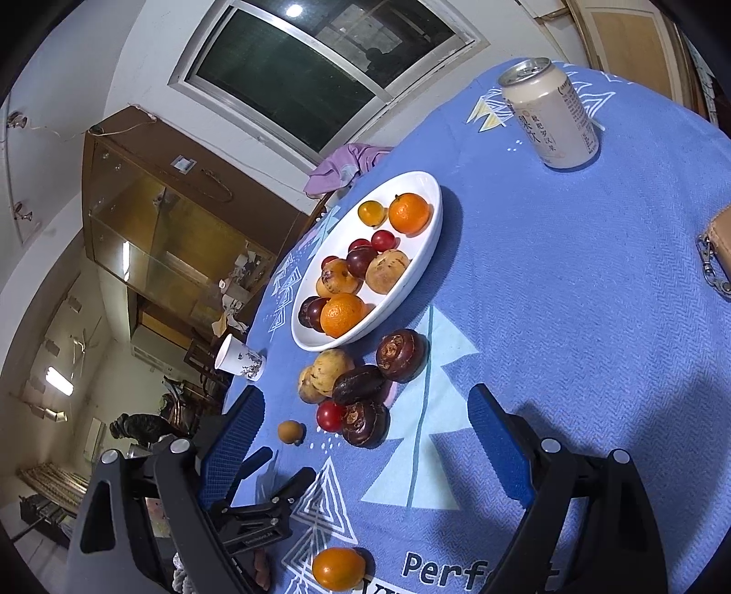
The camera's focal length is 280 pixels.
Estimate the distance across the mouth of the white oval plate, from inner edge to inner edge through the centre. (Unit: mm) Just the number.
248
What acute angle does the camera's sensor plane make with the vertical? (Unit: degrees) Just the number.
29
